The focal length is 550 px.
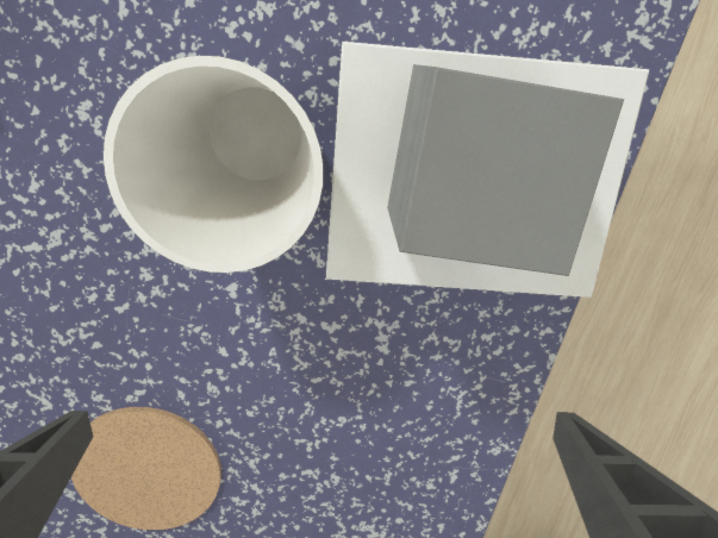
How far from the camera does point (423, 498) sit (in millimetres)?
356

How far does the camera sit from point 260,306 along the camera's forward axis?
1.001 ft

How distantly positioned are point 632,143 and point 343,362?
0.630 feet

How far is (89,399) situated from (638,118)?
0.34 meters

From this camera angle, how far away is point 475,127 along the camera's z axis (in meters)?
0.16

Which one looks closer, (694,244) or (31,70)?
(31,70)

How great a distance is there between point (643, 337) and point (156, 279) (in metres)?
1.16

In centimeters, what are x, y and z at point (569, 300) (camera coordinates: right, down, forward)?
(11.7, 1.7, 30.8)

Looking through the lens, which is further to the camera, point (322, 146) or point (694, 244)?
point (694, 244)

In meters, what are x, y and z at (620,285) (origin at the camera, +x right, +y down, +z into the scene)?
(0.542, 0.033, 1.146)

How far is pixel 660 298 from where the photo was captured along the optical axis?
3.803ft

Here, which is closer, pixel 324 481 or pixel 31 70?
pixel 31 70

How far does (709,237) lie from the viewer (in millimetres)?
1113

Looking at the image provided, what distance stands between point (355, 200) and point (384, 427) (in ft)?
0.54

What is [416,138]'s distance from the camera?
177 mm

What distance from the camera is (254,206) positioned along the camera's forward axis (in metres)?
0.24

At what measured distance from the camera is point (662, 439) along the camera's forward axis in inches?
50.81
